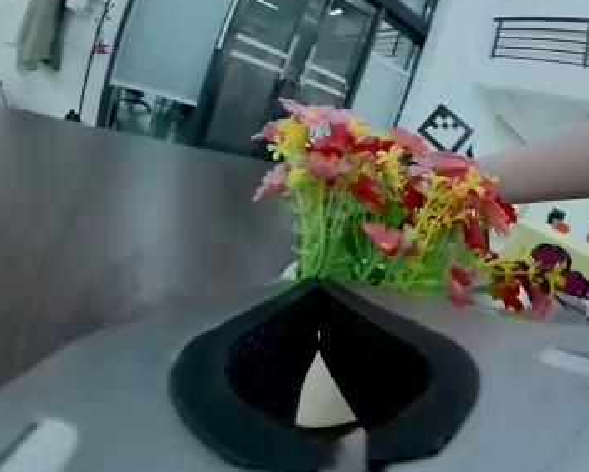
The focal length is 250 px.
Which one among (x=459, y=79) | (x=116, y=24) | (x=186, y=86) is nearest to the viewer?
(x=116, y=24)

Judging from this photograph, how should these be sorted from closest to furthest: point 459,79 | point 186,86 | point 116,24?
1. point 116,24
2. point 186,86
3. point 459,79

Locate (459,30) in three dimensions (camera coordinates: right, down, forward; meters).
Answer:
(2.398, -2.796, 2.365)

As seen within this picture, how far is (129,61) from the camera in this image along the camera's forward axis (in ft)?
5.755

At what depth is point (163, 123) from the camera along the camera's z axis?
2.271m

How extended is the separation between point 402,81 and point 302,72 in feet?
5.251

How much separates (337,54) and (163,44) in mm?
1899

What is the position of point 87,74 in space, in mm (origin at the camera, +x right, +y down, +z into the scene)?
(-1561, -1038, 1323)

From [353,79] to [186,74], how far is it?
1926 millimetres

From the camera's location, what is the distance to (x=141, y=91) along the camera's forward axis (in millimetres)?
1966

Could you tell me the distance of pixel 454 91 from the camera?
2.921m

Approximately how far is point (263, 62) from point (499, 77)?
3641 millimetres

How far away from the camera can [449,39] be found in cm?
239.9

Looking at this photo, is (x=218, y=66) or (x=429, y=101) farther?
(x=429, y=101)

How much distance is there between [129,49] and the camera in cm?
169.0

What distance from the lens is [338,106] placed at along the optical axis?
9.014 feet

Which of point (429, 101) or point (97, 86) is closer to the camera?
point (97, 86)

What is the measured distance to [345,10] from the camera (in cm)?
206.5

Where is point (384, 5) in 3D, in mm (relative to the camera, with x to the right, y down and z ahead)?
(1069, -2702, 2078)

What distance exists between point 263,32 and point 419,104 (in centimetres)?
223.8

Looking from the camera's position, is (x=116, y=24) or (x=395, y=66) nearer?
(x=116, y=24)

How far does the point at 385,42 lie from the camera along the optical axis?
2.496 metres

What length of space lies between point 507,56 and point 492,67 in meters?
0.337
